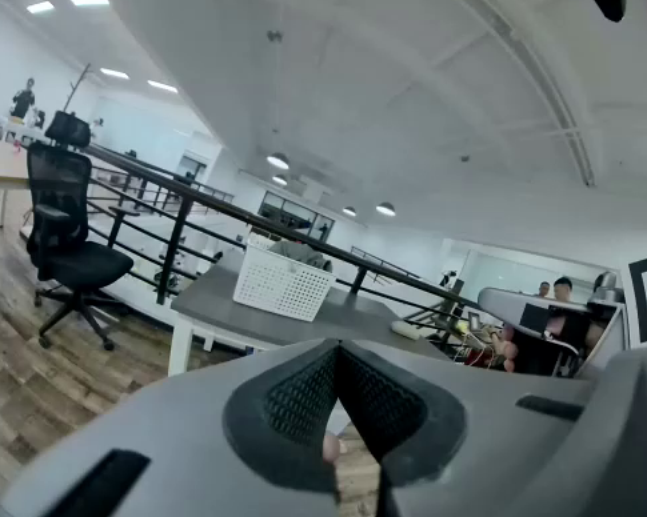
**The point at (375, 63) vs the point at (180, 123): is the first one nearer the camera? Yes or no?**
yes

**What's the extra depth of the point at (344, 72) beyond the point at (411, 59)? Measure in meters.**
roughly 0.7 m

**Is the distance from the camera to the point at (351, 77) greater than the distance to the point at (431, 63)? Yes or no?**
yes

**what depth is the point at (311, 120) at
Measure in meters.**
roughly 4.0 m

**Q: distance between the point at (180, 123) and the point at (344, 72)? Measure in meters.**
roughly 4.8 m

